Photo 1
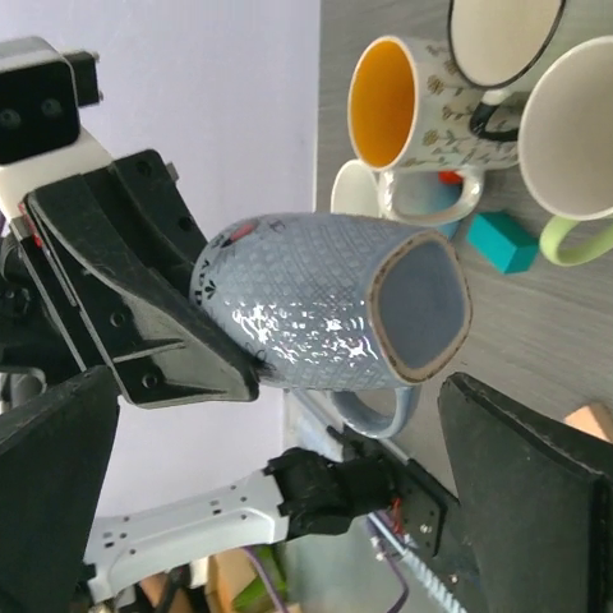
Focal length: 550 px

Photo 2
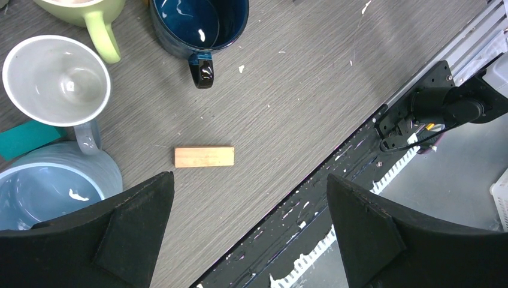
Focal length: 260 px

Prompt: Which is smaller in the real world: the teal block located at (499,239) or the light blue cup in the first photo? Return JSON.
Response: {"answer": "teal block"}

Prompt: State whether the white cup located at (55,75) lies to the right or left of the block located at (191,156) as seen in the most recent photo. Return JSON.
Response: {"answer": "left"}

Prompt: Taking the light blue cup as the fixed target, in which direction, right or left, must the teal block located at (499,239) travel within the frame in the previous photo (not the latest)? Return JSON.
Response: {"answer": "left"}

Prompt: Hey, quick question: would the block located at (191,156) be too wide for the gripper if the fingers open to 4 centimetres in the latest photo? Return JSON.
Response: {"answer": false}

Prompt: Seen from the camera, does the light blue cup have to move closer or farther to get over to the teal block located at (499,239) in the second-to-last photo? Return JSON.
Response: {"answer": "farther"}

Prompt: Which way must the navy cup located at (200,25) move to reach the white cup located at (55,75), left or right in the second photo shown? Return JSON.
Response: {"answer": "left"}

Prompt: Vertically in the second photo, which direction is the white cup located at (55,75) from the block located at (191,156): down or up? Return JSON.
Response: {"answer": "up"}

